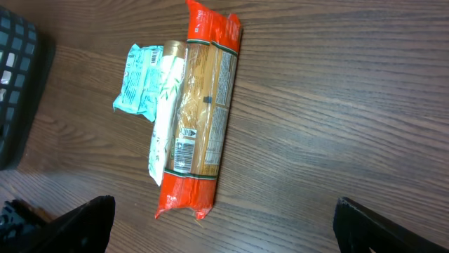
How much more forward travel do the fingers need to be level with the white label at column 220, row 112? Close to 23.1 cm.
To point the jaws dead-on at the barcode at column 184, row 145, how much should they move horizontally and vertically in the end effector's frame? In the tool frame, pointing the fingers straight at the barcode at column 184, row 145 calls for a shift of 5.1 cm left and 7.8 cm down.
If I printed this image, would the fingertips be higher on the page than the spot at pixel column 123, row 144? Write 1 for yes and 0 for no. 0.
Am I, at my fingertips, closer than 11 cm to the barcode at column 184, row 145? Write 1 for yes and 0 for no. 0
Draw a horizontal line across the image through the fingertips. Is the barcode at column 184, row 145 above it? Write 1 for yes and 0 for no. 1.
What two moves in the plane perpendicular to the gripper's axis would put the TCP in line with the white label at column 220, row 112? The gripper should go 0.4 cm left and 4.6 cm down.
